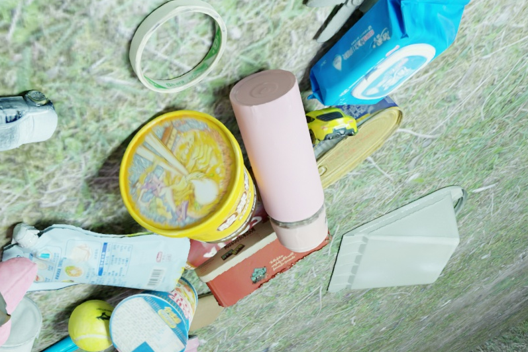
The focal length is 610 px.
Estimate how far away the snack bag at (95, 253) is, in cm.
65.1
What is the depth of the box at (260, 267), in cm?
77.3
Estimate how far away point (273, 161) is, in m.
0.602
